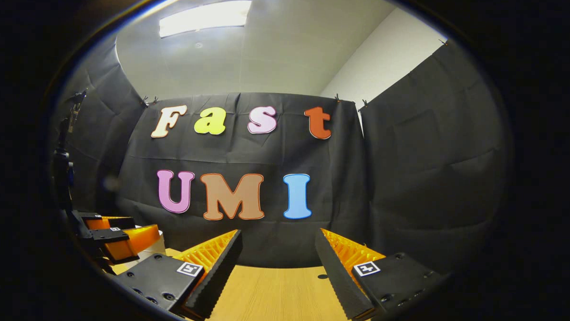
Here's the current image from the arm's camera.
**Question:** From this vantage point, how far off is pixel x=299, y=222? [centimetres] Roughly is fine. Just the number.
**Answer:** 80

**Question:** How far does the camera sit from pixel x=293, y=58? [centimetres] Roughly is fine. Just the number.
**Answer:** 180

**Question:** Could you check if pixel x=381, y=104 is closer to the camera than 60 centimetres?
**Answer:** no

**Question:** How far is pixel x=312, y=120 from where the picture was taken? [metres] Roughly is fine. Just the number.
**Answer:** 1.05

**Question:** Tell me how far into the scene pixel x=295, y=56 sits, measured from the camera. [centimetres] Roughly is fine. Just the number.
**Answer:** 175

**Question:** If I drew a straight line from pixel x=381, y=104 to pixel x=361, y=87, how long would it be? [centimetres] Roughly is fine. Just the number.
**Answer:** 59

